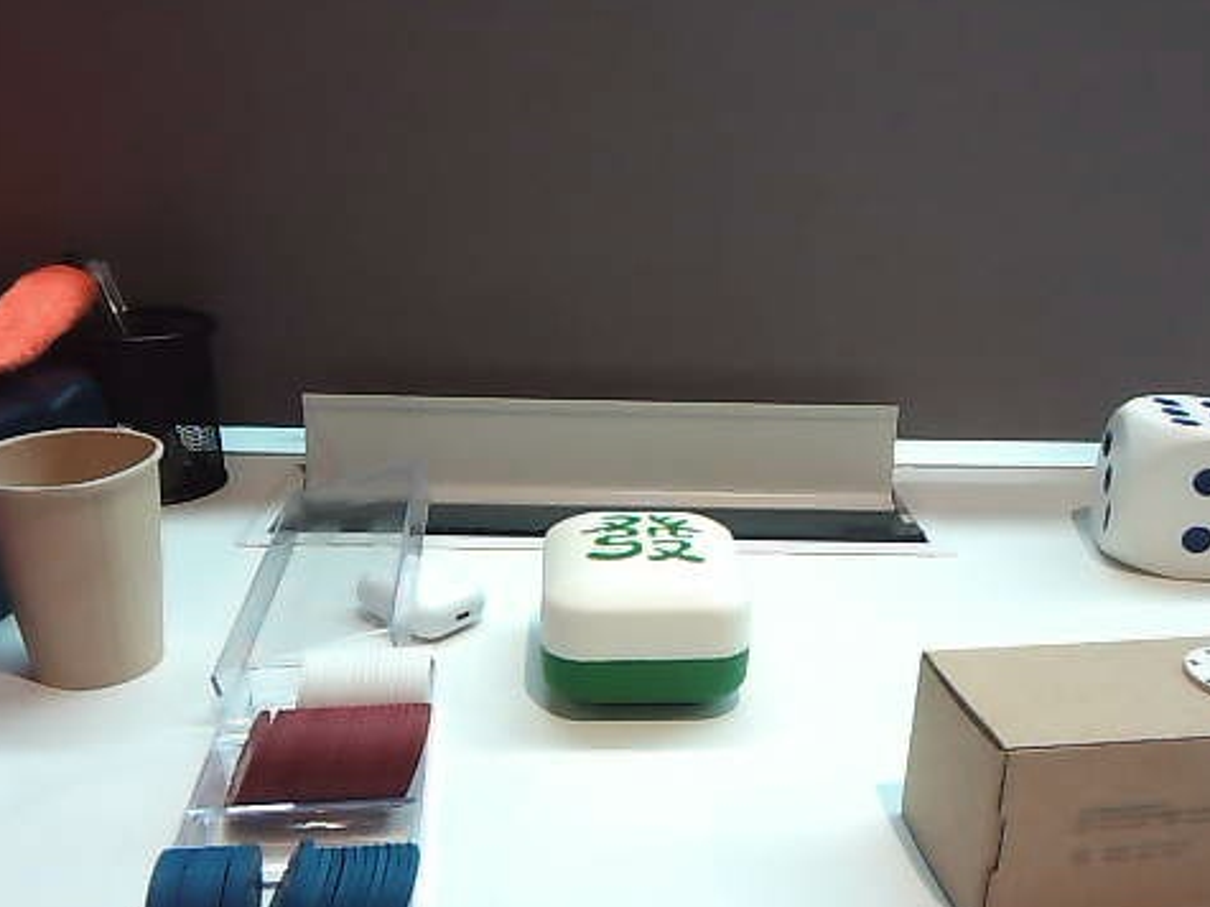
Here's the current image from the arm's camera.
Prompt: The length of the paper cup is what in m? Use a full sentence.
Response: In real life, the paper cup is about 0.110 meters long.

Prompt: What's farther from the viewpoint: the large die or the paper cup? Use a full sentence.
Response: Seen from the camera, of the large die and the paper cup the further one is the large die.

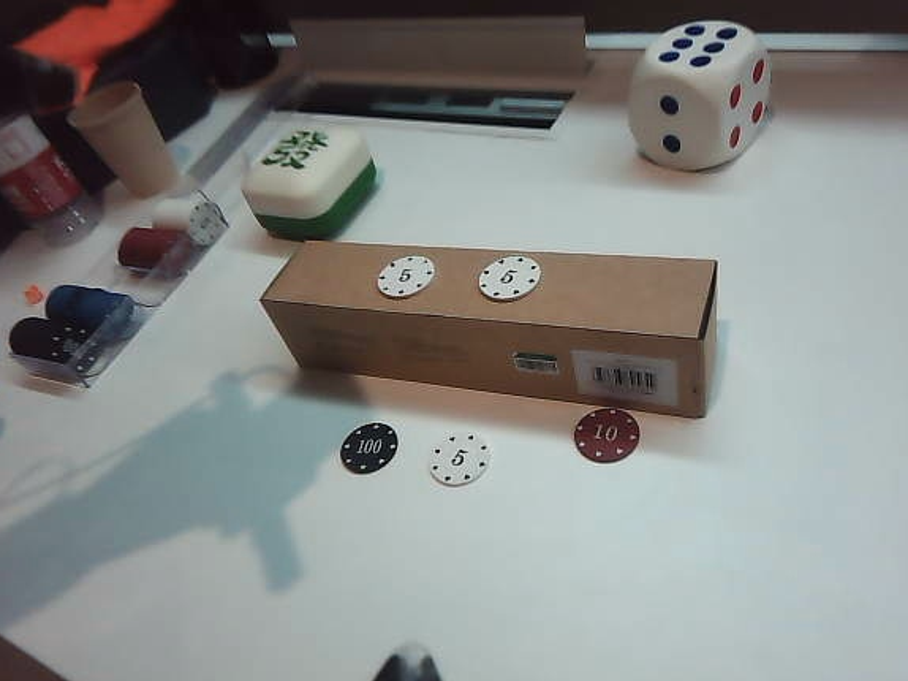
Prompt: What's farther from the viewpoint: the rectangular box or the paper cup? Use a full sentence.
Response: Seen from the camera, of the rectangular box and the paper cup the further one is the paper cup.

